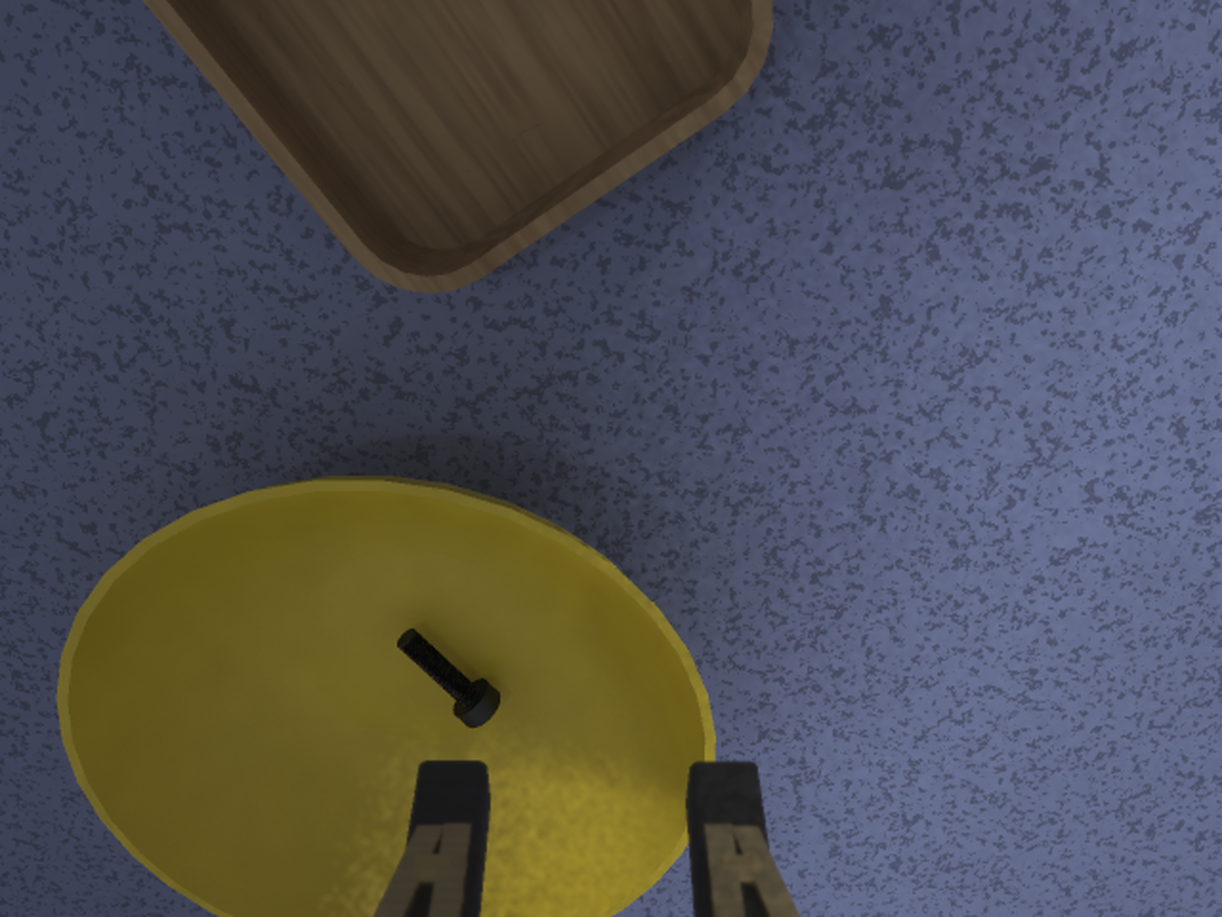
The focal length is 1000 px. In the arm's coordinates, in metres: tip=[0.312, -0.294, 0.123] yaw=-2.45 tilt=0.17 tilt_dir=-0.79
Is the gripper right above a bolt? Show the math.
Bolt: at (453, 681)
Where the gripper would land: (602, 333)
Gap right in the picture ≈ -0.047 m
Gap up in the picture ≈ -0.117 m
Picture right, in the arm's axes = (cos(yaw), sin(yaw)) = (cos(-2.45), sin(-2.45)) = (-0.770, -0.638)
Picture up, in the arm's axes = (-sin(yaw), cos(yaw)) = (0.638, -0.770)
Move = gap right * picture right + gap up * picture up = -0.047 * (-0.770, -0.638) + (-0.117) * (0.638, -0.770) = (-0.038, 0.120) m
Target = tip + move = (0.312, -0.294) + (-0.038, 0.120) = (0.274, -0.174) m
Distance to move = sqrt((-0.038)^2 + 0.120^2) = 0.126 m
Lined up (within 0.02 m)? 0.126 >= 0.02, so no
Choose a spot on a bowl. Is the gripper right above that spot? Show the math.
Bowl: at (323, 725)
Where the gripper would land: (602, 333)
Gap right in the picture ≈ -0.095 m
Gap up in the picture ≈ -0.145 m
Picture right, in the arm's axes = (cos(yaw), sin(yaw)) = (cos(-2.45), sin(-2.45)) = (-0.770, -0.638)
Picture up, in the arm's axes = (-sin(yaw), cos(yaw)) = (0.638, -0.770)
Move = gap right * picture right + gap up * picture up = -0.095 * (-0.770, -0.638) + (-0.145) * (0.638, -0.770) = (-0.019, 0.172) m
Target = tip + move = (0.312, -0.294) + (-0.019, 0.172) = (0.293, -0.122) m
Distance to move = sqrt((-0.019)^2 + 0.172^2) = 0.173 m
Lined up (within 0.02 m)? 0.173 >= 0.02, so no
